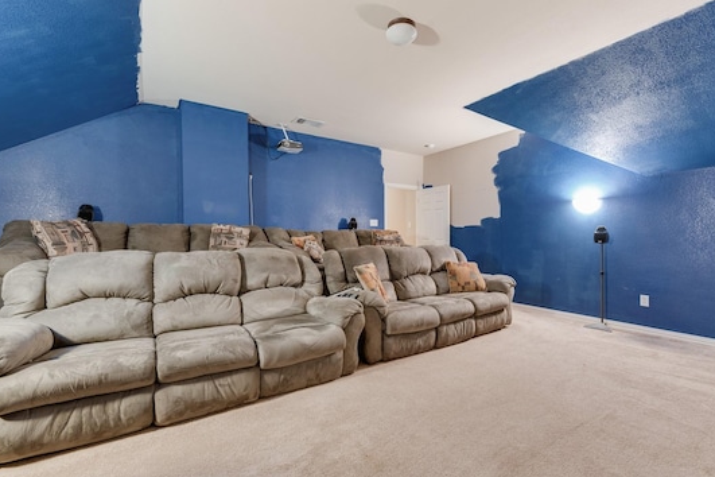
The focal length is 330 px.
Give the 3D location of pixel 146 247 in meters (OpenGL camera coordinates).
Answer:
(-2.11, -0.08, -3.52)

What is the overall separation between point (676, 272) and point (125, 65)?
5.78 m

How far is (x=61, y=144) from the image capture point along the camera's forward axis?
3881 mm

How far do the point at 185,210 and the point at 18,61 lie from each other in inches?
81.4

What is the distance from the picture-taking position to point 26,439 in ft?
5.27

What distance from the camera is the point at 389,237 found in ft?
16.9

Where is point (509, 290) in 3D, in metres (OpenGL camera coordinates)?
(1.77, -0.59, -3.73)

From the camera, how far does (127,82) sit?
354 centimetres

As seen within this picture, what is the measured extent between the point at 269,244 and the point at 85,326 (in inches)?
85.5

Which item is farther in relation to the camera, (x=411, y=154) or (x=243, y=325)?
(x=411, y=154)

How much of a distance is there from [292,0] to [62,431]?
2721 millimetres

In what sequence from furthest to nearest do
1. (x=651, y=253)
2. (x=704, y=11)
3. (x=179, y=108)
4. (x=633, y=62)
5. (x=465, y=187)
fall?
(x=465, y=187) → (x=179, y=108) → (x=651, y=253) → (x=633, y=62) → (x=704, y=11)

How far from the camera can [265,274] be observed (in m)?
2.79

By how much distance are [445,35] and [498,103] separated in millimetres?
1546

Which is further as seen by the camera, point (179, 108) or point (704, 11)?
point (179, 108)

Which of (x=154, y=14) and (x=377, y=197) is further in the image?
(x=377, y=197)

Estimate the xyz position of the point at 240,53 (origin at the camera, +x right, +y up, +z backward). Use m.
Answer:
(-1.02, 1.64, -2.98)

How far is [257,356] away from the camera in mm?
2092

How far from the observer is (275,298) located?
272cm

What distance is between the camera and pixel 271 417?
1974 millimetres

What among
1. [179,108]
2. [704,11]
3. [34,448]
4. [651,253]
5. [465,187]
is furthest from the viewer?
[465,187]

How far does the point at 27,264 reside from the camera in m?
2.30

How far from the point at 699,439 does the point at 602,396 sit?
1.63 feet
